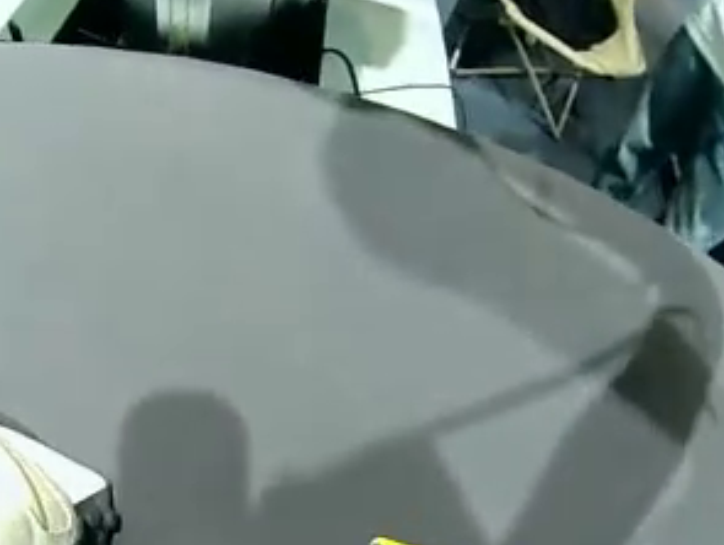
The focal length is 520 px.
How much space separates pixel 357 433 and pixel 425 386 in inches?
2.14

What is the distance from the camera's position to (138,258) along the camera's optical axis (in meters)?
0.287

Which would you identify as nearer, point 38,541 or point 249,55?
point 38,541

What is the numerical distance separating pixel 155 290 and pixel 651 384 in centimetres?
39.7

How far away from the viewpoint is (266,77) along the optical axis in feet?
1.265

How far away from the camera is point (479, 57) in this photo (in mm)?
1898

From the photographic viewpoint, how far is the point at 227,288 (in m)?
0.297

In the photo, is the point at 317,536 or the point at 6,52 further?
the point at 6,52

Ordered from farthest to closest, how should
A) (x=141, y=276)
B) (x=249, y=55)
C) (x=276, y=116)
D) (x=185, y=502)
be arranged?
(x=249, y=55) > (x=276, y=116) > (x=141, y=276) > (x=185, y=502)

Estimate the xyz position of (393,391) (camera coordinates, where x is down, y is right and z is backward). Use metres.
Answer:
(0.069, 0.020, -0.305)

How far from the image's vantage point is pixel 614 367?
38.1cm

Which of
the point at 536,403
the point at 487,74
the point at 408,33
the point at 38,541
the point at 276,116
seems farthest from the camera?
the point at 487,74

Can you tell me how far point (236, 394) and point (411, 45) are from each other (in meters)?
0.737

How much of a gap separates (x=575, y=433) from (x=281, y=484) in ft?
0.712

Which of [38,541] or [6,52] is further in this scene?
[6,52]

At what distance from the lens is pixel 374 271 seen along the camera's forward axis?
33.5 centimetres

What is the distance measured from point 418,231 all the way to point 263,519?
0.213 metres

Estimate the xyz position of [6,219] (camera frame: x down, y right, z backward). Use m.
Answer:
(-0.042, -0.217, -0.269)

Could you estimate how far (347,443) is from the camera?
0.282 meters

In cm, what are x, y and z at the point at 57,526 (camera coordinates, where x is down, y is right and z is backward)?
(9.5, -11.0, -15.3)

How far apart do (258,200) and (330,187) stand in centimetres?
5.1

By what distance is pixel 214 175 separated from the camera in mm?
330

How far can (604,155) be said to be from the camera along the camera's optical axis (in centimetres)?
178.0
